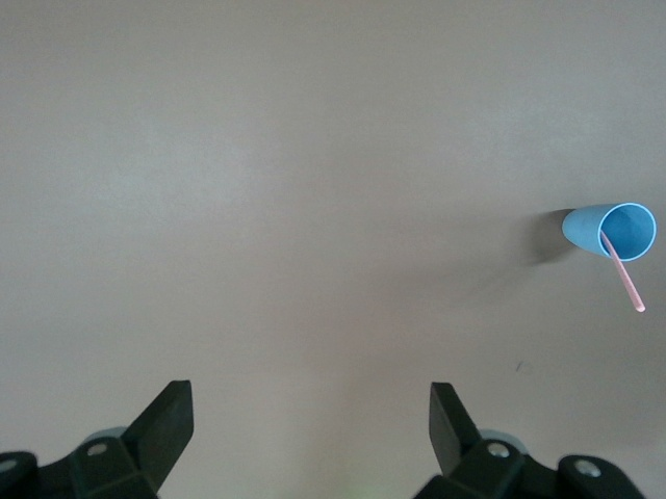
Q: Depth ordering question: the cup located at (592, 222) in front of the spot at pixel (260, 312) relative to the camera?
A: yes
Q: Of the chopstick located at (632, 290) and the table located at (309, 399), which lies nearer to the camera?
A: the chopstick
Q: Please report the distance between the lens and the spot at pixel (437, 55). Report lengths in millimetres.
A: 583 mm
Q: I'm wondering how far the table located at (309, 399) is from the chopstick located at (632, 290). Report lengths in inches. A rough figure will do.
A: 19 in
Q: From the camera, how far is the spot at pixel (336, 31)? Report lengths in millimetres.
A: 575 mm
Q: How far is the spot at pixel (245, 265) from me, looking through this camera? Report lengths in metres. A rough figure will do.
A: 0.62 m
